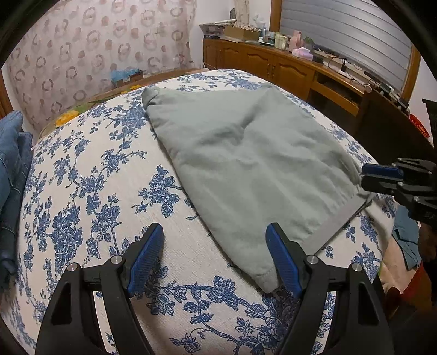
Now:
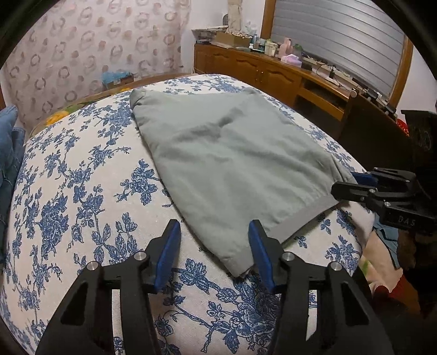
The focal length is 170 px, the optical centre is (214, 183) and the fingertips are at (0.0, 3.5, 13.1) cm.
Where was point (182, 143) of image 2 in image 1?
[204, 147]
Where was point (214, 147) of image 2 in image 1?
[238, 151]
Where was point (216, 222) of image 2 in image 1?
[245, 236]
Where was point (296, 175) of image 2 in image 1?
[322, 179]
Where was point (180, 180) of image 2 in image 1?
[205, 189]
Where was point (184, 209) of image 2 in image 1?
[211, 221]
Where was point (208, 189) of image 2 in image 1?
[235, 199]
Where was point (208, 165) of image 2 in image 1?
[234, 172]
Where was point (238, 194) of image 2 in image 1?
[266, 204]
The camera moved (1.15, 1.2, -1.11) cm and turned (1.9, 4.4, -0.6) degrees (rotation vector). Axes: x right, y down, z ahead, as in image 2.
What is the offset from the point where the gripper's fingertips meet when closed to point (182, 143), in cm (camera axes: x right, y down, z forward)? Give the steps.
Match in image 1: (204, 147)
Lens distortion: small
With the camera's turn undone = (204, 147) rotated by (-1.9, -4.4, 0.6) degrees = (191, 152)
Parallax in x = 191 - 182 = 9 px, too small to triangulate
Depth: about 16.2 cm
Right of the camera: about -3.2 cm
Down from the camera: about -4.0 cm
Offset = (right, down, depth) - fingertips = (-3.2, -4.0, 16.2) - (0.0, 3.5, 13.1) = (-3.2, -7.5, 3.1) cm
If I closed now, would that point be between the fingertips? no
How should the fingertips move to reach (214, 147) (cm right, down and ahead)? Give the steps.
Match in image 1: (238, 151)
Lens distortion: too large to triangulate
Depth: about 17.1 cm
Right of the camera = (x - centre x) * depth / focal length = (214 - 214) * 17.1 / 170 = 0.0 cm
Down from the camera = (y - centre y) * depth / focal length = (147 - 183) * 17.1 / 170 = -3.6 cm
Offset = (right, down, depth) - fingertips = (0.0, -3.6, 17.1) - (0.0, 3.5, 13.1) = (0.0, -7.1, 4.0) cm
If I closed now, would that point be between the fingertips? no
